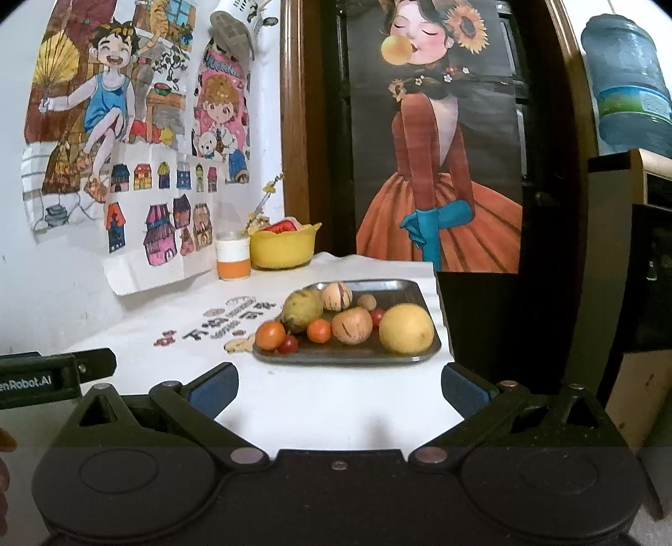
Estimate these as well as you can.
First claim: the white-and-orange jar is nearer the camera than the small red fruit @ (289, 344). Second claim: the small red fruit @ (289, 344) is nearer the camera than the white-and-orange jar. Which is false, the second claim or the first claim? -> the first claim
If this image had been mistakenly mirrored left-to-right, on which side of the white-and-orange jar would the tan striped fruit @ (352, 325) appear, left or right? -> left
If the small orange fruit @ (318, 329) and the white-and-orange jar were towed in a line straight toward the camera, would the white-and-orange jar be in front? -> no
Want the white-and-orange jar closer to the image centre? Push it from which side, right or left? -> left
